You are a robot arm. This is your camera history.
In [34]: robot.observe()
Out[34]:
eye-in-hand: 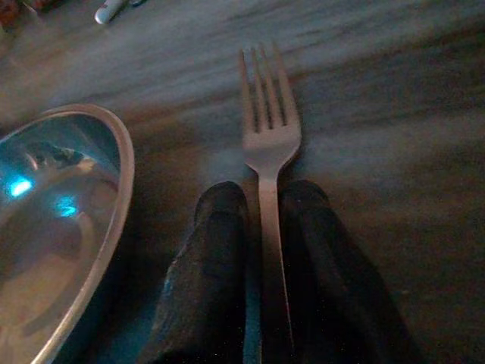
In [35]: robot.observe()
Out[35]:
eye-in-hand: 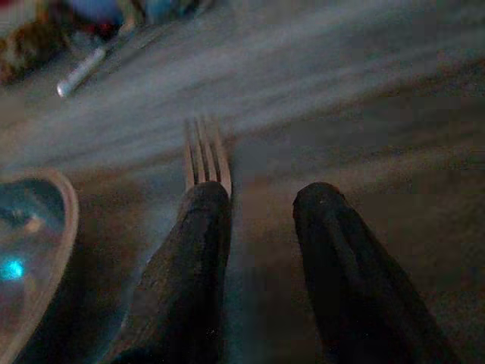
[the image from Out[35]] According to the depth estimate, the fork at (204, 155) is 0.155 meters from the camera.
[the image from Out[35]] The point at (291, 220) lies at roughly 0.114 meters from the camera.
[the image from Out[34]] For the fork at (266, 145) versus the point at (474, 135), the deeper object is the fork at (266, 145).
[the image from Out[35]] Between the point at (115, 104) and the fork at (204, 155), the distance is 0.126 meters.
